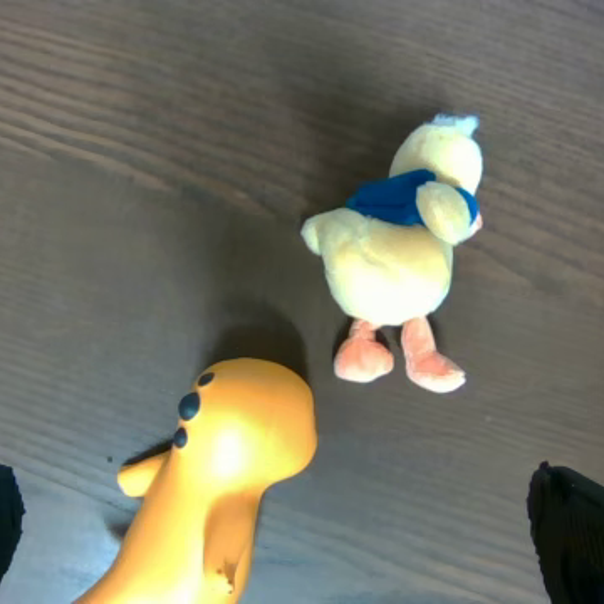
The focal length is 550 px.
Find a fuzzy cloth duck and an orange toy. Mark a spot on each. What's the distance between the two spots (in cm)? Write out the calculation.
Fuzzy cloth duck: pixel (383, 240), depth ≈ 26.0 cm
Orange toy: pixel (244, 443), depth ≈ 24.2 cm
Offset across the image ≈ 11.3 cm
Depth offset = 26.0 − 24.2 = 1.8 cm
Straight-line distance = √(offset across the image² + depth offset²) = √(11.3² + 1.8²) = 11.4 cm
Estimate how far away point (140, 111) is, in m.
0.330
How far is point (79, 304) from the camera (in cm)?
30.9
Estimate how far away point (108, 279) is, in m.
0.312
